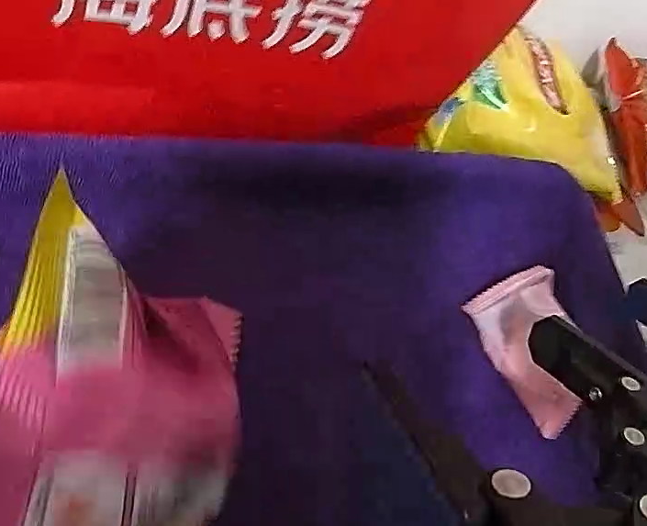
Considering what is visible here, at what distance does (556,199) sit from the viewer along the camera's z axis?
0.924ft

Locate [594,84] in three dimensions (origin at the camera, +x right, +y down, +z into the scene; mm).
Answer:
(253, -147, 449)

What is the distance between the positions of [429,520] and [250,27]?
14.2 centimetres

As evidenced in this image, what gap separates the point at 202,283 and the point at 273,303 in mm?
28

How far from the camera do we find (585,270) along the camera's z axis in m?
0.278

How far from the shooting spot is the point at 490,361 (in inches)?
9.66

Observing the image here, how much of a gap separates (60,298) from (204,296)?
0.275ft

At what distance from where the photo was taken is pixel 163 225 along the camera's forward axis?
198 millimetres

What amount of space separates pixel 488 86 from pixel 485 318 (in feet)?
0.380

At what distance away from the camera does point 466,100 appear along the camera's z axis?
26.2cm

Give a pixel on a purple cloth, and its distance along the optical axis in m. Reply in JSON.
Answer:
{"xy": [310, 243], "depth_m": 0.228}

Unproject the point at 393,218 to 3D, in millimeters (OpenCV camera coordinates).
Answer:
(31, -19, 247)

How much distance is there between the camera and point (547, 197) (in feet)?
0.917

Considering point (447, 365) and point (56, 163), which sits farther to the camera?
point (447, 365)

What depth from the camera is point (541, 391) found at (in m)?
0.235

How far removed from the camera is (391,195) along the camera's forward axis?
0.794ft

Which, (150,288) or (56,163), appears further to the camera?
(150,288)

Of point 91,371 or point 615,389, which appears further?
point 615,389
